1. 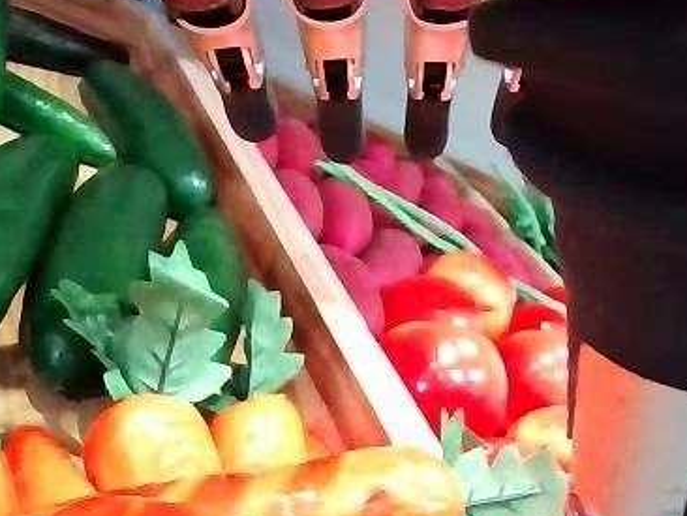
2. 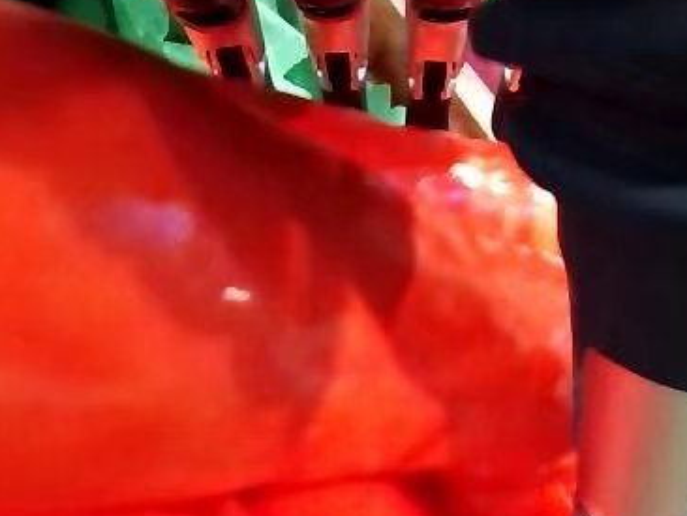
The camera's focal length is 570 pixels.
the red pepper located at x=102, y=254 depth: 5.6 centimetres
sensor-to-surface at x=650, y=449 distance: 5.6 centimetres
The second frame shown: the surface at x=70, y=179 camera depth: 5.6 centimetres
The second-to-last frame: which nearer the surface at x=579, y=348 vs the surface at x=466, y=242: The surface at x=579, y=348
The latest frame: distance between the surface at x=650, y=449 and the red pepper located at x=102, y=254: 5.8 centimetres
